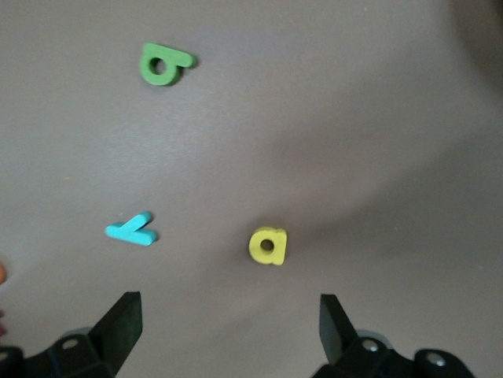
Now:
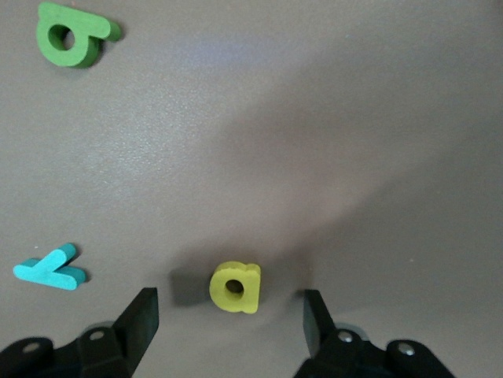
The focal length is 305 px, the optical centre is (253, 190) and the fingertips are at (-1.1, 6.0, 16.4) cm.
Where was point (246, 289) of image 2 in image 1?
[276, 247]
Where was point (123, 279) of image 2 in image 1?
[184, 239]
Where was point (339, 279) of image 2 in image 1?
[344, 240]
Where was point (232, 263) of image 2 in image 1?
[266, 227]
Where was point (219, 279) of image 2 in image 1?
[256, 238]
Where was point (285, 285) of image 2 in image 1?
[304, 244]
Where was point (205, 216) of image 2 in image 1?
[248, 193]
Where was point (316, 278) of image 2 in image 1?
[327, 239]
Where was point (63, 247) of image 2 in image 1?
[142, 214]
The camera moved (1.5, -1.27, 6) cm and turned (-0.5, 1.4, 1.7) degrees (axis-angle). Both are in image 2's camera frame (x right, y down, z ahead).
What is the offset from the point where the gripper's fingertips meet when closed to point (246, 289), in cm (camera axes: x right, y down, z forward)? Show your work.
Match in image 1: (276, 247)
Lens distortion: small
Without the rotation = (276, 247) rotated by (0.5, -1.4, -1.7) degrees = (270, 244)
Disparity in y = 244 - 289 = -45 px
Pixels from centre = 244 - 190 = 54 px
Depth = (focal length * move down - pixels from centre * move ahead) / disparity = (305 * (-1.27) - 54 * 6) / (-45) = (-387.35 - 324) / (-45) = -711.35 / (-45) = 15.8 cm
Right of the camera = (x - centre x) * depth / focal length = (246 - 253) * 15.8 / 305 = -0.4 cm
Down from the camera = (y - centre y) * depth / focal length = (289 - 190) * 15.8 / 305 = 5.1 cm
Offset = (right, down, depth) - fingertips = (-0.4, 5.1, 15.8) - (-1.1, 6.0, 16.4) = (0.7, -0.9, -0.6) cm
Between the fingers? yes
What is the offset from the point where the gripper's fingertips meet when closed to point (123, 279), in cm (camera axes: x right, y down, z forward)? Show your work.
Match in image 1: (184, 239)
Lens distortion: small
Without the rotation = (184, 239) rotated by (0.5, -1.4, -1.7) degrees = (178, 239)
Disparity in x = 178 - 123 = 55 px
Pixels from centre = 178 - 253 = -75 px
Depth = (focal length * move right - pixels from centre * move ahead) / disparity = (305 * 1.5 - (-75) * 6) / 55 = (457.5 - (-450)) / 55 = 907.5 / 55 = 16.5 cm
Right of the camera = (x - centre x) * depth / focal length = (123 - 253) * 16.5 / 305 = -7.0 cm
Down from the camera = (y - centre y) * depth / focal length = (279 - 190) * 16.5 / 305 = 4.8 cm
Offset = (right, down, depth) - fingertips = (-7.0, 4.8, 16.5) - (-1.1, 6.0, 16.4) = (-5.9, -1.2, 0.1) cm
Between the fingers? no
